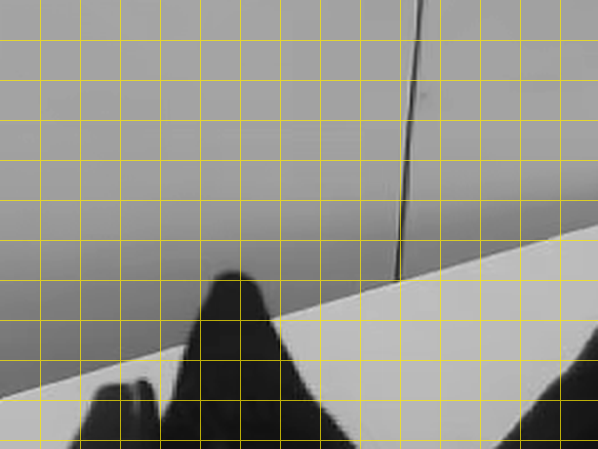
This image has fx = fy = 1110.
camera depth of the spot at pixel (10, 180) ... 0.505 metres
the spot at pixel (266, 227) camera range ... 0.583 metres
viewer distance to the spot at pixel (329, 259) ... 0.612 metres
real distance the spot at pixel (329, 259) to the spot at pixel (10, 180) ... 0.189 metres
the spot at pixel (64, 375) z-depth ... 0.573 metres
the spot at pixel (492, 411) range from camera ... 0.483 metres
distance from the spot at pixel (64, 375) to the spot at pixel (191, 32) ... 0.193 metres
